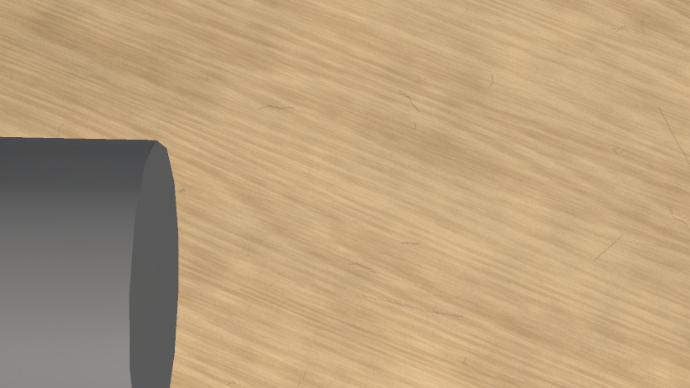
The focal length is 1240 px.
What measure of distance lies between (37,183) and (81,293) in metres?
0.03

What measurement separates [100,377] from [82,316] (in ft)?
0.04

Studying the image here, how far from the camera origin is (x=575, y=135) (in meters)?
0.53

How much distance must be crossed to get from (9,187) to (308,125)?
0.28 m

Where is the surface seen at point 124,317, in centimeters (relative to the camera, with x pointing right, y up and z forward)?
(-4.5, -2.5, 25.0)

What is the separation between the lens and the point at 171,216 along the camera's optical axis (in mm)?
305

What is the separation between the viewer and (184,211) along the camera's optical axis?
0.52 metres

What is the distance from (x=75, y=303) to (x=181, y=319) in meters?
0.26

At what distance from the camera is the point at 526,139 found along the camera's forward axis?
0.53m

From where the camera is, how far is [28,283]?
0.25m

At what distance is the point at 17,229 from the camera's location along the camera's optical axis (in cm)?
25.3

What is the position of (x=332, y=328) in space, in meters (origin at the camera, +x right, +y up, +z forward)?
(-0.005, -0.055, 0.504)

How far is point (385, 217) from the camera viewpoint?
0.52m

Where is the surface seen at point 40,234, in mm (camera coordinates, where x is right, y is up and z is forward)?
(-62, -8, 253)

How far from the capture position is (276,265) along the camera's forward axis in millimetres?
512

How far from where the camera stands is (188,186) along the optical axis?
522mm
